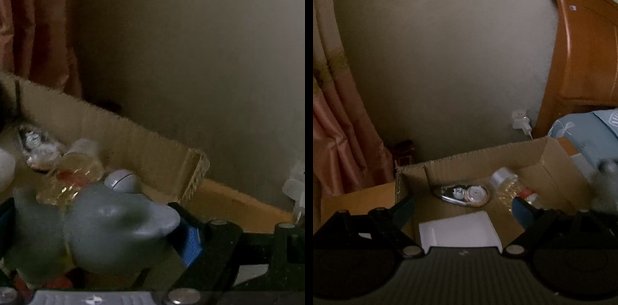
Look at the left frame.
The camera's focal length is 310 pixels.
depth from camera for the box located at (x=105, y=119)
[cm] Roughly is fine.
29 cm
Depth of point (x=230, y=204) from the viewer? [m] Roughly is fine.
0.33 m
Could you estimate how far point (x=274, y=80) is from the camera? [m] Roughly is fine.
0.66 m
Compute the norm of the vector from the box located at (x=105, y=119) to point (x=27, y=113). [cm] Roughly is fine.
10 cm
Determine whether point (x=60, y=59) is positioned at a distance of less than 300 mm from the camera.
Nope
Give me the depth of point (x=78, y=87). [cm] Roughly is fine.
79 cm
